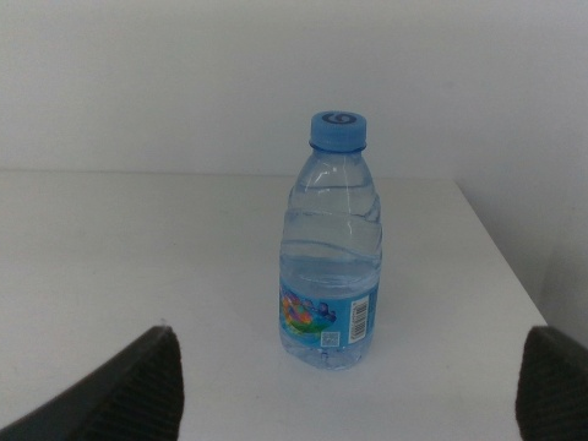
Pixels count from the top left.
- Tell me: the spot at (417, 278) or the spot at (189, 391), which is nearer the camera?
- The spot at (189, 391).
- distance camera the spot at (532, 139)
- Approx. 24.4 inches.
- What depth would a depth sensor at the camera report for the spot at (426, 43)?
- Approx. 22.4 inches.
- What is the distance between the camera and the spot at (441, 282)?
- Approx. 18.3 inches.
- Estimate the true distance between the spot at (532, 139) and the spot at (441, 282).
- Approx. 10.1 inches.
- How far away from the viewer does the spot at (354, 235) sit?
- Approx. 12.9 inches.
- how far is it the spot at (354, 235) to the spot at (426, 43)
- Approx. 12.8 inches.
